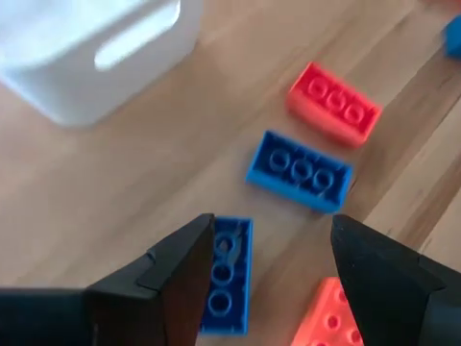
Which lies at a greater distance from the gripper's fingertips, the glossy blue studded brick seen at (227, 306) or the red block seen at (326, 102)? red block
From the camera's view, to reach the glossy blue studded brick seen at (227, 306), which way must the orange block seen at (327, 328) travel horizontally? left
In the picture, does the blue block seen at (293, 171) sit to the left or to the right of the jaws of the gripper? right
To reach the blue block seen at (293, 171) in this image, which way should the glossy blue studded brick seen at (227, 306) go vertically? up
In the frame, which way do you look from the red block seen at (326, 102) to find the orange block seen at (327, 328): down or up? down
